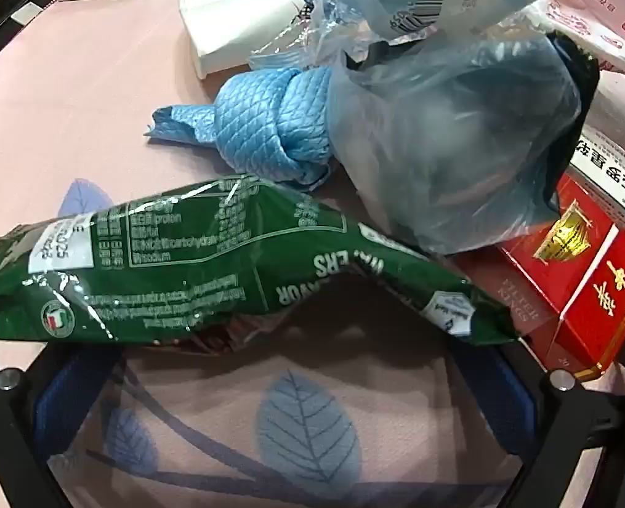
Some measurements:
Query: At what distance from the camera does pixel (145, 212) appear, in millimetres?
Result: 76
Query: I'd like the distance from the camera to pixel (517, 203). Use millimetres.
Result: 78
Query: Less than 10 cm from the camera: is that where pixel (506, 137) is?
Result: yes
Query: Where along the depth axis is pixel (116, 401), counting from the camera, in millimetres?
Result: 101
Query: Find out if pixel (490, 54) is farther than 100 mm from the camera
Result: no
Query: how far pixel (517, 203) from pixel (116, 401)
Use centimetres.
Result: 12.4
